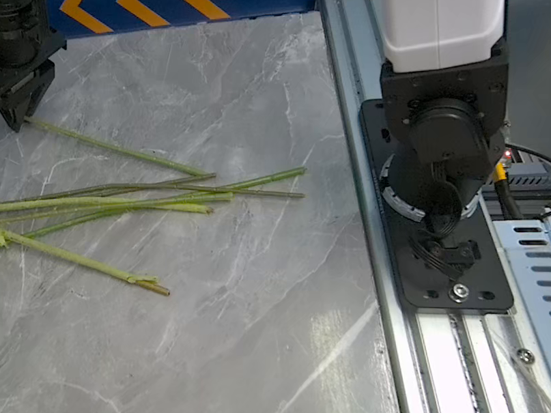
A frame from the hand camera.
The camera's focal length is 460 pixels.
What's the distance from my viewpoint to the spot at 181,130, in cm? ~48 cm
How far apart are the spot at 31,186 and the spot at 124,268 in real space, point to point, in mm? ~142 mm
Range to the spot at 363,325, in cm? ~38 cm
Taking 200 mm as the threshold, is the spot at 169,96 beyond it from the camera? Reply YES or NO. YES
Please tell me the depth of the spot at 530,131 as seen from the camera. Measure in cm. ~49 cm
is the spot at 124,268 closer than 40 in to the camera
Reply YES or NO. YES
